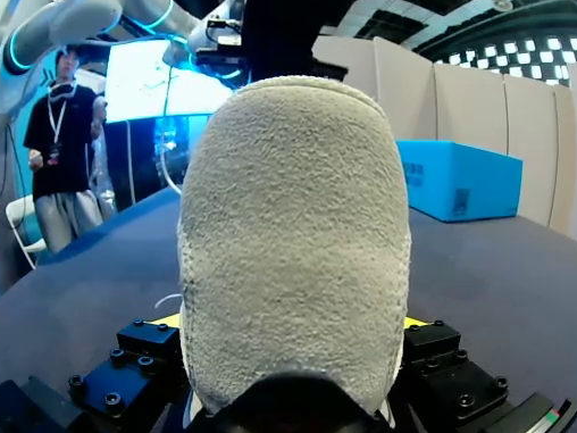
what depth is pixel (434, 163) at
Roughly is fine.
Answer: 37 cm
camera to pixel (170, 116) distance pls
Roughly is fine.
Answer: 154 cm
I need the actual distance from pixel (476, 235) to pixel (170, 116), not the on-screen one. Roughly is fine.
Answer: 188 cm
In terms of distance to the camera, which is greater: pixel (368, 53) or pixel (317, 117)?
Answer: pixel (368, 53)
